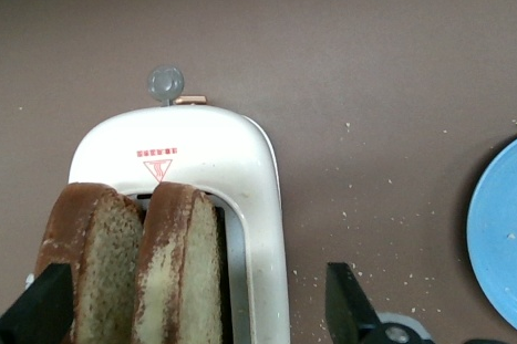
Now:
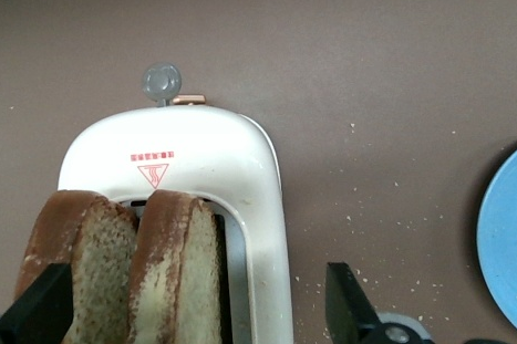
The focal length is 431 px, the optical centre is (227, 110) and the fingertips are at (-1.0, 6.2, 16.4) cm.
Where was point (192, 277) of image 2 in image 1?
[195, 261]
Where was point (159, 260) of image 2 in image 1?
[165, 243]
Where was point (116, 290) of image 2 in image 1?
[124, 275]
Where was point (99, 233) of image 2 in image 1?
[108, 222]
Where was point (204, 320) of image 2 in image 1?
[205, 303]
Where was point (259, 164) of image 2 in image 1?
[258, 160]
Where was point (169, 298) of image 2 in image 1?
[174, 276]
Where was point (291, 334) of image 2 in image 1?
[288, 325]
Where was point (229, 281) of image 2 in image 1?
[229, 270]
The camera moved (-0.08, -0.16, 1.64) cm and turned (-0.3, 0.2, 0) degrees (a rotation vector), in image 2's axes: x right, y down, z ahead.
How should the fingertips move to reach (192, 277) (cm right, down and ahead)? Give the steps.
Match in image 1: (195, 261)
Lens distortion: small
Without the rotation = (195, 261) rotated by (0.3, -0.2, 0) degrees = (194, 259)
Disparity in y = 259 − 277 = -18 px
Pixels from centre = 259 − 110 = 149 px
Depth = (focal length × move down − pixels from centre × move ahead) / disparity = (431 × (-0.16) − 149 × 1.64) / (-18) = (-68.96 − 244.36) / (-18) = -313.32 / (-18) = 17.4 cm
Right of the camera = (x − centre x) × depth / focal length = (192 − 227) × 17.4 / 431 = -1.4 cm
Down from the camera = (y − centre y) × depth / focal length = (277 − 110) × 17.4 / 431 = 6.7 cm
Offset = (right, down, depth) − fingertips = (-1.4, 6.7, 17.4) − (-1.0, 6.2, 16.4) = (-0.4, 0.5, 1.0) cm
Is that point where the fingertips would close? maybe
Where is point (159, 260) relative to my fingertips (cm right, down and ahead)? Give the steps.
Match in image 1: (165, 243)
Lens distortion: small
Without the rotation = (165, 243) rotated by (0.3, -0.2, 0) degrees = (164, 241)
Disparity in y = 241 − 260 = -19 px
Pixels from centre = 241 − 110 = 131 px
Depth = (focal length × move down − pixels from centre × move ahead) / disparity = (431 × (-0.16) − 131 × 1.64) / (-19) = (-68.96 − 214.84) / (-19) = -283.8 / (-19) = 14.9 cm
Right of the camera = (x − centre x) × depth / focal length = (159 − 227) × 14.9 / 431 = -2.4 cm
Down from the camera = (y − centre y) × depth / focal length = (260 − 110) × 14.9 / 431 = 5.2 cm
Offset = (right, down, depth) − fingertips = (-2.4, 5.2, 14.9) − (-1.0, 6.2, 16.4) = (-1.4, -1.0, -1.5) cm
Is that point where the fingertips would close? maybe
